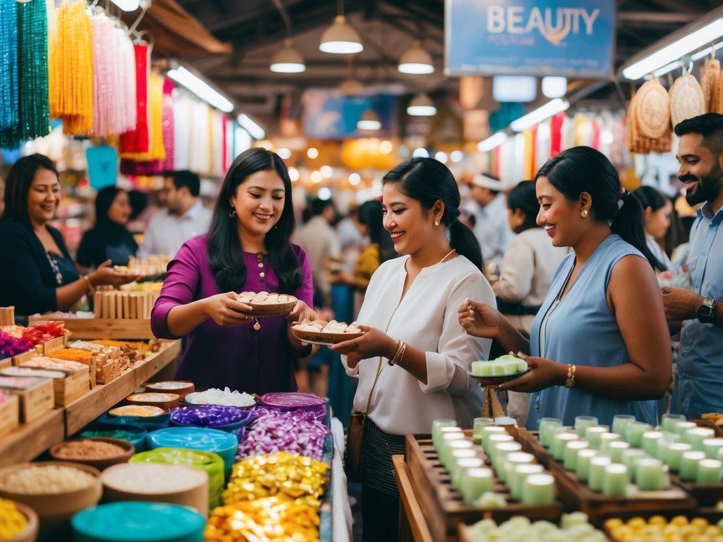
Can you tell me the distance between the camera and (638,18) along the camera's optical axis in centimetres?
902

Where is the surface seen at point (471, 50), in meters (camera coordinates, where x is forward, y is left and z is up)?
(6.13, -0.89, 1.78)

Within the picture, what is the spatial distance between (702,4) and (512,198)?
4.28m

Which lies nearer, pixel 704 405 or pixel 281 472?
pixel 281 472

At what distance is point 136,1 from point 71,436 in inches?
105

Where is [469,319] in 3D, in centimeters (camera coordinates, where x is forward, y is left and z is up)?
(287, -41, -18)

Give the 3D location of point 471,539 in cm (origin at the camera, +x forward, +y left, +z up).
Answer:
(182, -26, -64)

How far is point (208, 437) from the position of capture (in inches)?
107

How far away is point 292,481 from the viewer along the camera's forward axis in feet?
8.35

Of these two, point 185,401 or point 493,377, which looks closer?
point 493,377

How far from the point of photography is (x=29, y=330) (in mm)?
3167

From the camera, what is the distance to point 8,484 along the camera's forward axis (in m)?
1.93

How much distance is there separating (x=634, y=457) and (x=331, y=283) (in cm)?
601

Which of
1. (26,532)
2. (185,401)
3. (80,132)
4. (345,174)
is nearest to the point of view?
(26,532)

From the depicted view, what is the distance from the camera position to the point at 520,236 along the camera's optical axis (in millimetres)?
5909

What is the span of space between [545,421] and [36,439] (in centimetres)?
159

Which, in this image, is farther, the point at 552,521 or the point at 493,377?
the point at 493,377

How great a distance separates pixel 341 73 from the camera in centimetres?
1818

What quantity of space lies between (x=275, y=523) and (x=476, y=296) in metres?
1.20

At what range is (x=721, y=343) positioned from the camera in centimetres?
340

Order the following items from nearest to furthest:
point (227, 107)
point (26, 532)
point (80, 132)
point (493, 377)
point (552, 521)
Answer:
point (26, 532) → point (552, 521) → point (493, 377) → point (80, 132) → point (227, 107)

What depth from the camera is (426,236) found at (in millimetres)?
3077

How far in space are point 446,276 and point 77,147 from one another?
9.31 meters
